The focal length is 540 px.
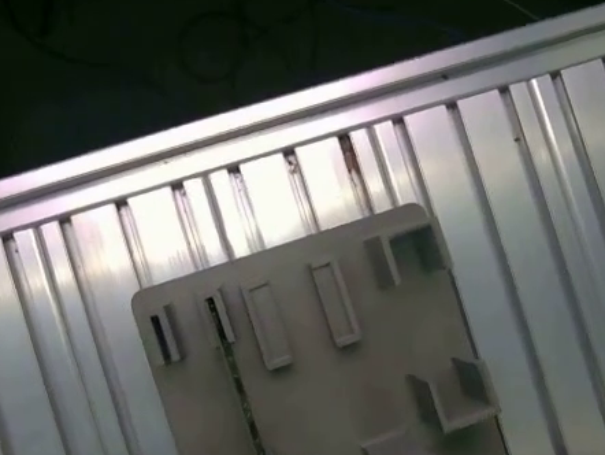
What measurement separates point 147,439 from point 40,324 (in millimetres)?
105

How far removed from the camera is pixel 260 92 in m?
1.22

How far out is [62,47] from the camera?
1.19 metres

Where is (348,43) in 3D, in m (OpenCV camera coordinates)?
(0.100, -0.408, 1.258)

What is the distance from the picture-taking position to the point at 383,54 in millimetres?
1264

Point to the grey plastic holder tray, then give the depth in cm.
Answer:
[372,348], 35.9 cm

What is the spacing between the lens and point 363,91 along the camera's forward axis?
1.276 ft

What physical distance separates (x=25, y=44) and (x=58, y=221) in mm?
1016

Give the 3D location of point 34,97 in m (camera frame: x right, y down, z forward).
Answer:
(-0.584, -0.283, 1.164)

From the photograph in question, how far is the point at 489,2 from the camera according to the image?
1.31 metres

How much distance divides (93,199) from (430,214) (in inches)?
9.09

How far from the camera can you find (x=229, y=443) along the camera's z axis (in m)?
0.34

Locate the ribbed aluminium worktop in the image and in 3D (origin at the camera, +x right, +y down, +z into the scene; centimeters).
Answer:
[30,389], at (-18.1, 10.7, 33.9)

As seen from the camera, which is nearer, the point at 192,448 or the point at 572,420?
the point at 192,448

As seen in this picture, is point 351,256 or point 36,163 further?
point 36,163

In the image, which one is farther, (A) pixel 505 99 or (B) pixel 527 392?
(A) pixel 505 99

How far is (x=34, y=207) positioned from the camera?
0.35 m

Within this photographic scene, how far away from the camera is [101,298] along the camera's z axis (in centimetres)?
35.3

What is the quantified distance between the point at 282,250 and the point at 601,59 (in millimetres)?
269
